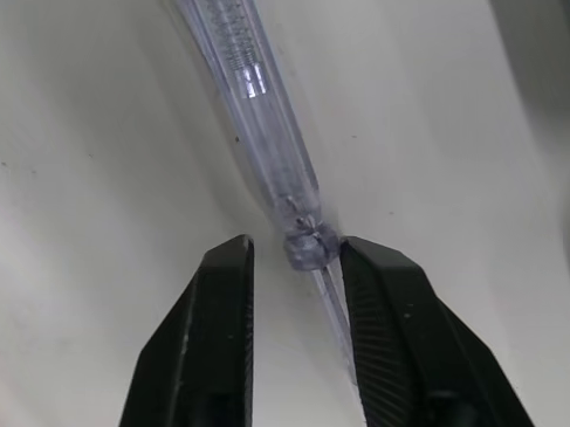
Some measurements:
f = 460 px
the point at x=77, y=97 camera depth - 8.9 centimeters
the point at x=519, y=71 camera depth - 8.8 centimeters
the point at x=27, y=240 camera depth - 10.1 centimeters
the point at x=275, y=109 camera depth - 9.0 centimeters
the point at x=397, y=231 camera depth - 10.2 centimeters
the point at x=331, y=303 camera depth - 10.8 centimeters
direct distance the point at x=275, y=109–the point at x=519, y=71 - 4.7 centimeters
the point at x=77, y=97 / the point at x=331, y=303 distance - 7.1 centimeters
